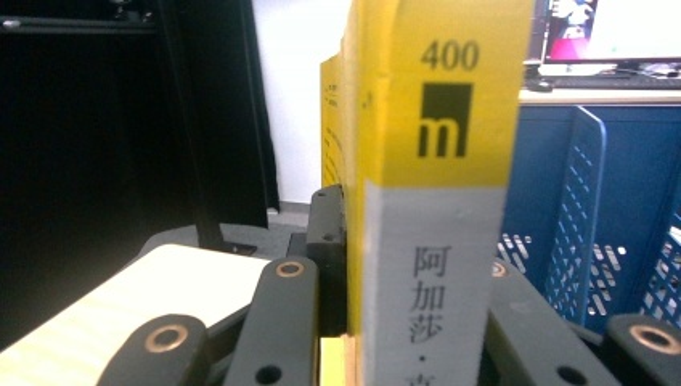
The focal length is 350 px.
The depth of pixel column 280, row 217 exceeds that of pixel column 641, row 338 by 2.16 m.
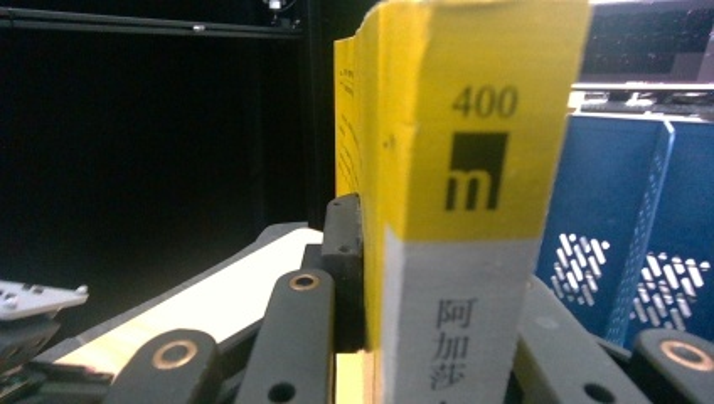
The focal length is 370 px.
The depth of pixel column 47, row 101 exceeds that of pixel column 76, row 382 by 0.69 m.
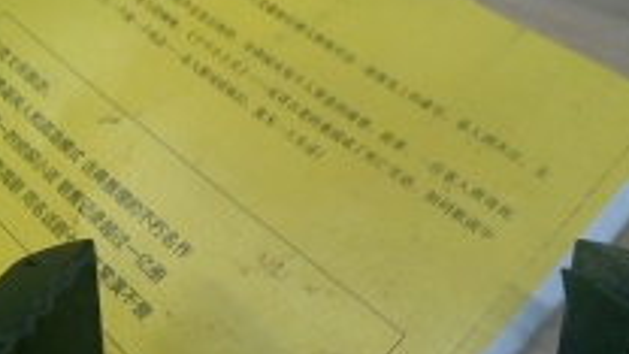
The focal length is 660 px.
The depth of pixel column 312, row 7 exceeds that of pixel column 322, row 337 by 0.04 m.
